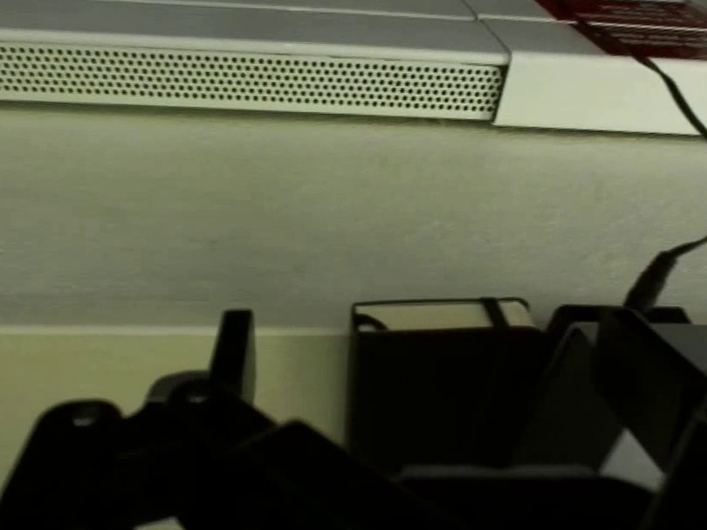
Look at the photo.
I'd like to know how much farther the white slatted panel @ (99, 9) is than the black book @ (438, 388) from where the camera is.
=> Roughly 12.2 centimeters
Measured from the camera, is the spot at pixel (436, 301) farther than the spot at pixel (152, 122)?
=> No
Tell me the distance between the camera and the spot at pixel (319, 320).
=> Roughly 24.5 centimeters
